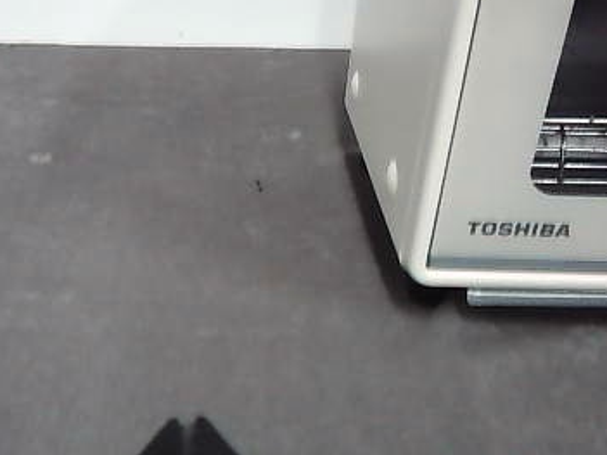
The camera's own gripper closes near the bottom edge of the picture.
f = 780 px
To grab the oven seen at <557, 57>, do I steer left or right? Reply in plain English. With respect to the fingers, the oven seen at <557, 57> is located on the right.
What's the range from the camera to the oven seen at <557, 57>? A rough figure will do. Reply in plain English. The range from the camera to the oven seen at <557, 57> is 29 cm.
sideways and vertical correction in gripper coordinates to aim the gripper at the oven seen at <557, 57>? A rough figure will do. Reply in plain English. To line the gripper up with the oven seen at <557, 57> in its own frame, it should move 13 cm to the right and 4 cm up.
